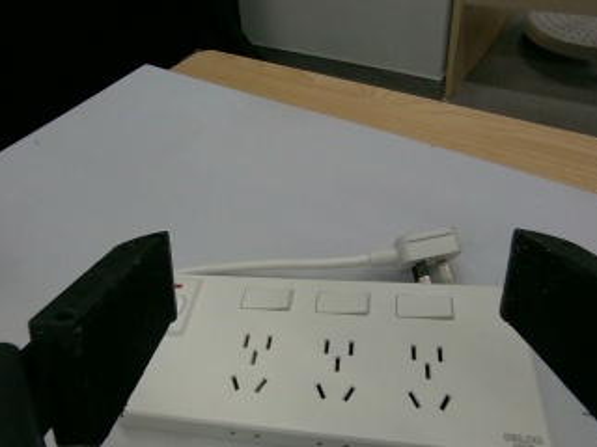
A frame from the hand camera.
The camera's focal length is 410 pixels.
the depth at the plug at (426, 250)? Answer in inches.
Around 9.2 in.
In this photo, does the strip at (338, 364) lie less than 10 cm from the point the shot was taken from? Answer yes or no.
No.
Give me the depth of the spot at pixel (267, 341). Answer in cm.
Approximately 21.7 cm.
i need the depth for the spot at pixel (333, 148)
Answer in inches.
Roughly 14.3 in.
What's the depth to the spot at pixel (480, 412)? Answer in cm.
Roughly 17.8 cm.
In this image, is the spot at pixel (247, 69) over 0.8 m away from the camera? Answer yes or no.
No.
